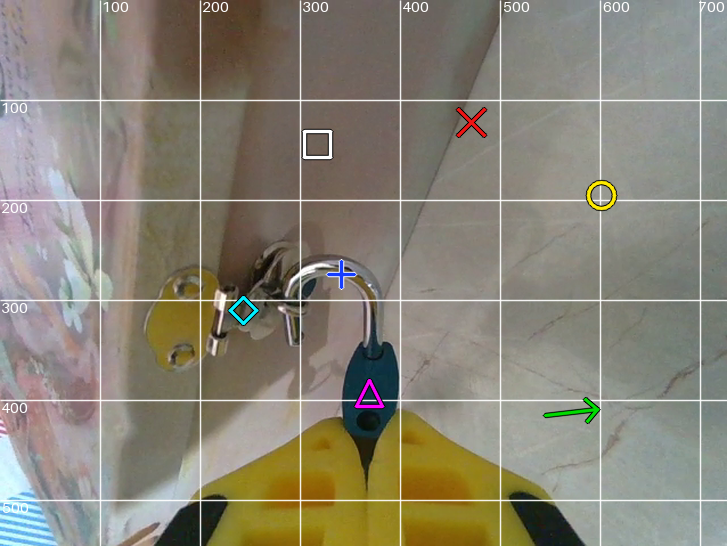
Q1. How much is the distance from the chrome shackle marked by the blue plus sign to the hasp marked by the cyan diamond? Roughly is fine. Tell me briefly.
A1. Roughly 20 mm.

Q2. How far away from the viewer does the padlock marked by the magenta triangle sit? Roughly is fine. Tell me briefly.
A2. Somewhere near 93 mm.

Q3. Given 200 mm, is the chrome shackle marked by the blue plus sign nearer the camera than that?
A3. Yes

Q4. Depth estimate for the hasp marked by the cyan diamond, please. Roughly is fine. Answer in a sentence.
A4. It's roughly 86 mm from the lens.

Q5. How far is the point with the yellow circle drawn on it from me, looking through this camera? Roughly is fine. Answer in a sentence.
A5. I'd estimate 102 mm.

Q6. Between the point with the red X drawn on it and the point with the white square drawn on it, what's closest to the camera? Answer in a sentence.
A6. The point with the white square drawn on it, by the look of it.

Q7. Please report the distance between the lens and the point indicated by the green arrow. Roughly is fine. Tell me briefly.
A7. Depth: 112 mm.

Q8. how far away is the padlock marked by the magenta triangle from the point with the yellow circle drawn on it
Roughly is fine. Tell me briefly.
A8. About 69 mm.

